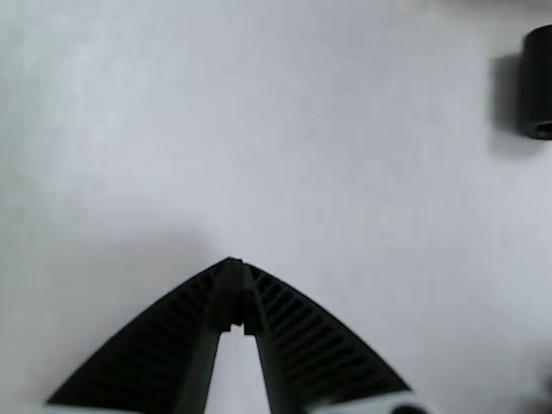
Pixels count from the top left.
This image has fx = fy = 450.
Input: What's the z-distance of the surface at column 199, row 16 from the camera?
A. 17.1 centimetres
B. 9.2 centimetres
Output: A. 17.1 centimetres
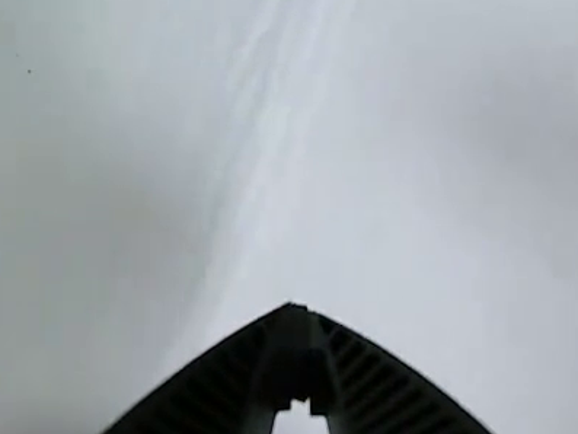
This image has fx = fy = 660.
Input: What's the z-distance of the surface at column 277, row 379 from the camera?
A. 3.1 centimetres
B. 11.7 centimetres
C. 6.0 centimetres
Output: B. 11.7 centimetres
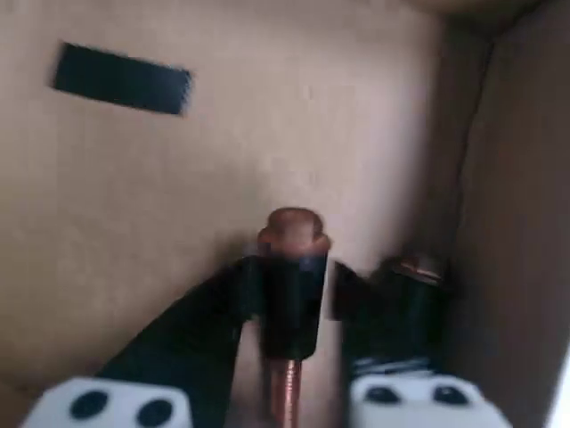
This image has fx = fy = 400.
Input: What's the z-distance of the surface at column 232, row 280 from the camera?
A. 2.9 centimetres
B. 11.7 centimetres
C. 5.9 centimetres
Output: B. 11.7 centimetres
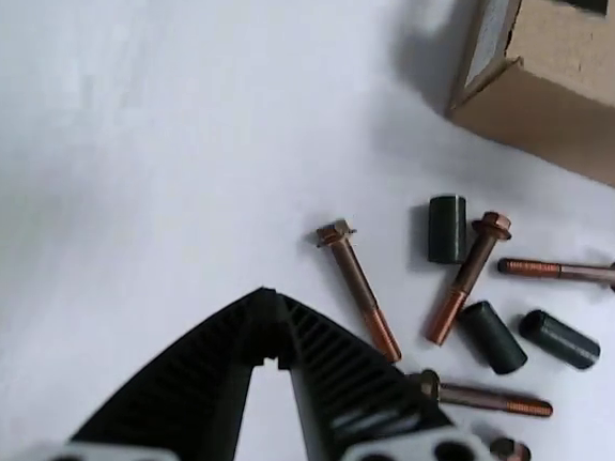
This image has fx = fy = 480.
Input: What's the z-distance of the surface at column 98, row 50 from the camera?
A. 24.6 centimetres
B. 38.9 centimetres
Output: A. 24.6 centimetres
